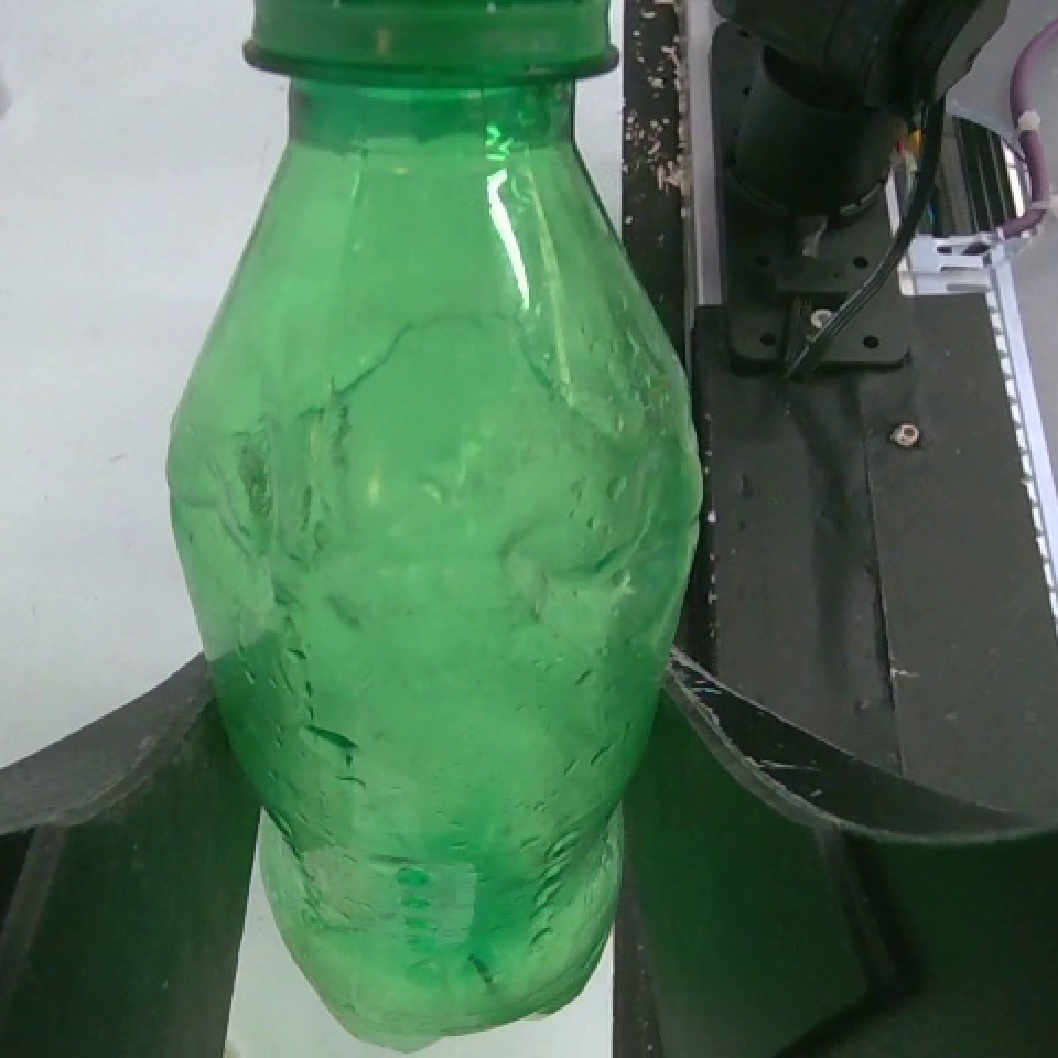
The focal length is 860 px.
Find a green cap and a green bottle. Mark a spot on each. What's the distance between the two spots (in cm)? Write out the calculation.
Green cap: pixel (305, 38), depth: about 6.9 cm
Green bottle: pixel (437, 463), depth: about 7.8 cm
Gap across the image: about 3.5 cm
Depth gap = 7.8 - 6.9 = 0.9 cm
Total distance = sqrt(gap across the image^2 + depth gap^2) = sqrt(3.5^2 + 0.9^2) = 3.6 cm
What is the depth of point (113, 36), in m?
0.474
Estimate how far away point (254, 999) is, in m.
0.276
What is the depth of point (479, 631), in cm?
8.5
